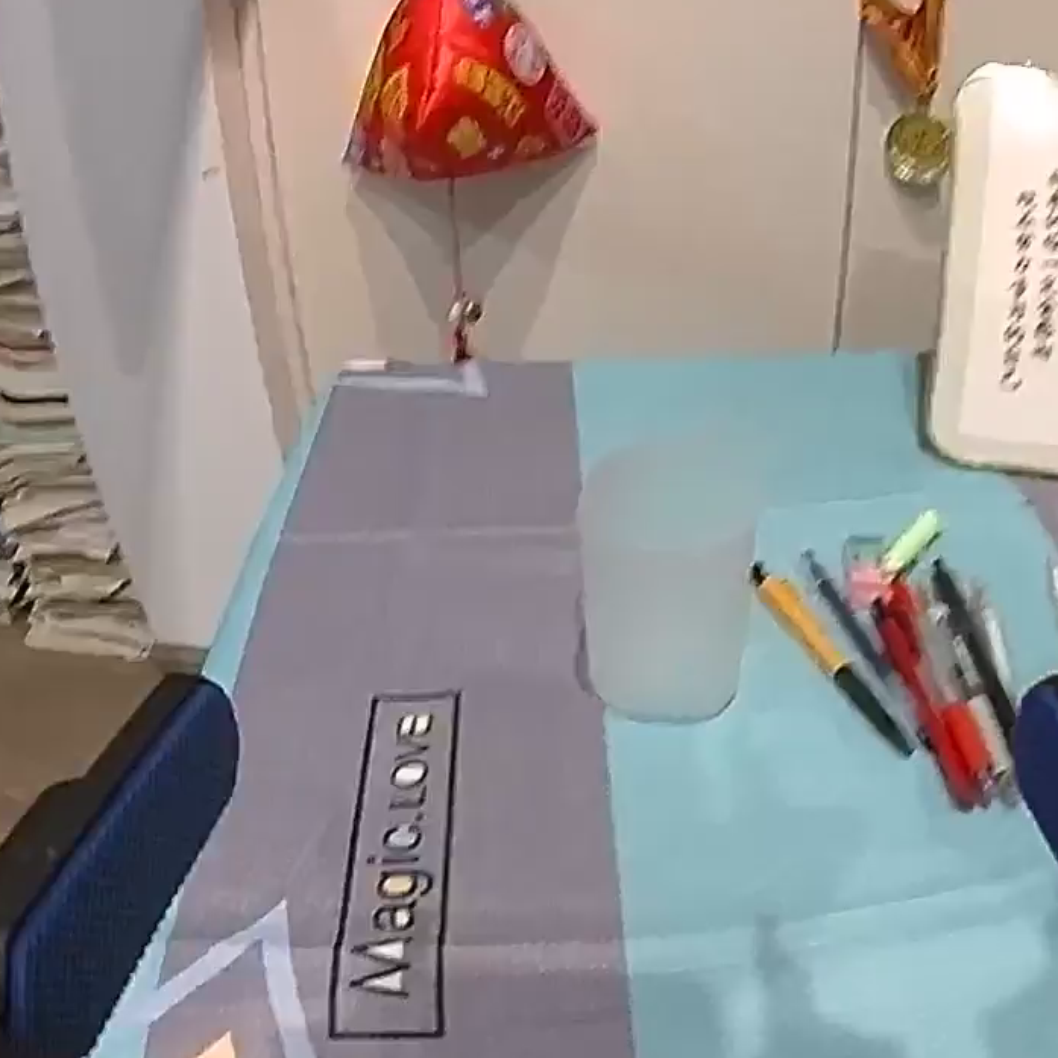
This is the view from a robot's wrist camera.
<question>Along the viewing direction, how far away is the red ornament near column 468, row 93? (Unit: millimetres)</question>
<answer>Somewhere near 620 millimetres.</answer>
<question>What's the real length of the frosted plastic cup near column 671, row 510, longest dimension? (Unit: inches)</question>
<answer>About 4.6 inches.</answer>
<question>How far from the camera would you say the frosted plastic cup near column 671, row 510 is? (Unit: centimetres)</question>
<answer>38.6 centimetres or so.</answer>
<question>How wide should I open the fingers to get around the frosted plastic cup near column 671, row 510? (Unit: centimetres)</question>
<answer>roughly 6.2 centimetres</answer>
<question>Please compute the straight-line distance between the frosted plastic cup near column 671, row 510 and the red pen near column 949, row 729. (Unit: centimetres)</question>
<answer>Looks like 15.0 centimetres.</answer>
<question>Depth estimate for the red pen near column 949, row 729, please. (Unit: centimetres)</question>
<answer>Its depth is about 35.8 centimetres.</answer>
